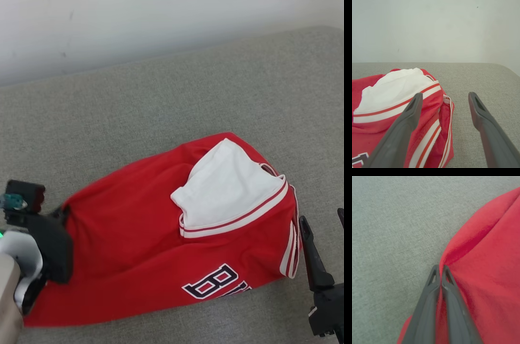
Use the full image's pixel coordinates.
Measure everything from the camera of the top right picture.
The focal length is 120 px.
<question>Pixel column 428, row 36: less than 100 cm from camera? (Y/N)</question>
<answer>Y</answer>
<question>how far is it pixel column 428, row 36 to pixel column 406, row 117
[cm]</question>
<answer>58.8 cm</answer>
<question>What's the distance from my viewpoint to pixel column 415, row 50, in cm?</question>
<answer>64.3 cm</answer>
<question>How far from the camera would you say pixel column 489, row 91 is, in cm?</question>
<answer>29.6 cm</answer>
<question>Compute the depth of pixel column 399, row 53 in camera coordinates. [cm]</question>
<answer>64.9 cm</answer>
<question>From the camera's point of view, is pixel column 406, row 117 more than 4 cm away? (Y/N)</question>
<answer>Y</answer>
